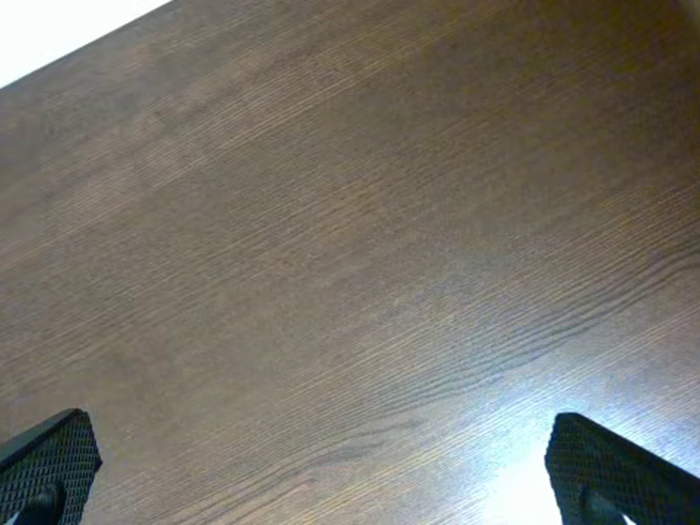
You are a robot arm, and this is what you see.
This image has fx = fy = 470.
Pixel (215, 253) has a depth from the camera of 388 millimetres.
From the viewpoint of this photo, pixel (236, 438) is 375 millimetres away.
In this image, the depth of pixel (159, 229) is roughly 387 millimetres.
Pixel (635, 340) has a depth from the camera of 401 millimetres.
